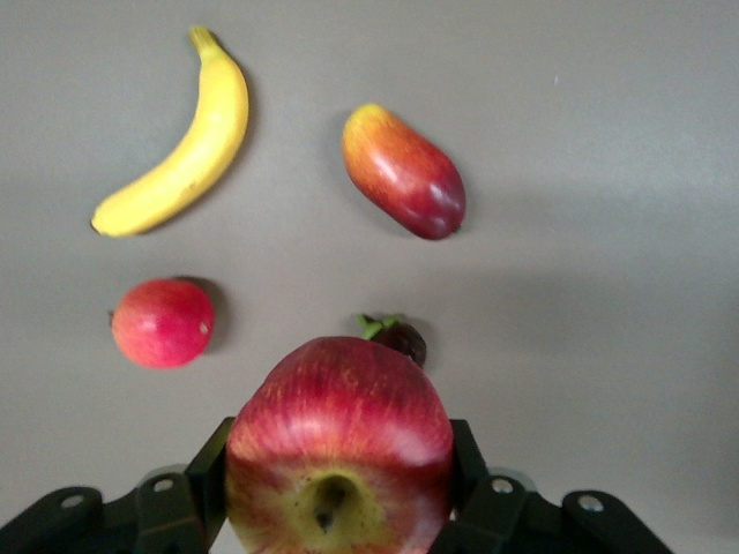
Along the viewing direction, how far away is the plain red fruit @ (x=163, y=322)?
approximately 356 millimetres
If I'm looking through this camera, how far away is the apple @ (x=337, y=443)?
approximately 115 millimetres
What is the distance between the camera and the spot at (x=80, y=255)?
approximately 412 millimetres
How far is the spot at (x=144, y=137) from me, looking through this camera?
approximately 387 millimetres
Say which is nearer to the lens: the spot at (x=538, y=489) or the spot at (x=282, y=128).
the spot at (x=282, y=128)
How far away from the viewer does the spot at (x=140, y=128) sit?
approximately 386 millimetres
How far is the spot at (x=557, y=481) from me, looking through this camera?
approximately 447 millimetres
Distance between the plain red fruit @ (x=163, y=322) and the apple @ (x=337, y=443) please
approximately 289 millimetres
